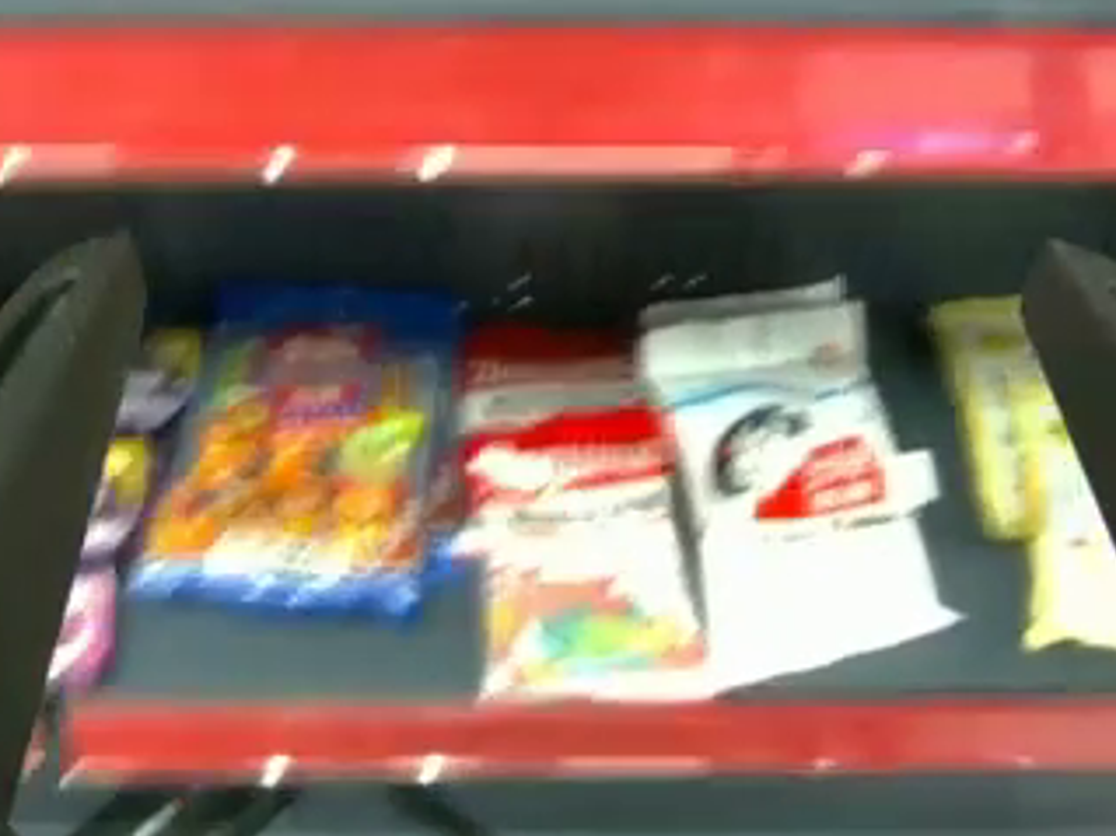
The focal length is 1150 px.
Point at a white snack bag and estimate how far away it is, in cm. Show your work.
Pixel: (806, 487)
Opposite edges: (762, 313), (842, 657)
Apparent span = sqrt((842 - 762)^2 + (657 - 313)^2) = 353 px
Real span: about 21.1 cm
Distance = focal length * real span / apparent span = 1150 * 21.1 / 353 = 68.7 cm
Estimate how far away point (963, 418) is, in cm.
73.7
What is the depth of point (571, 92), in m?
0.320
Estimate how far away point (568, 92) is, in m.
0.320
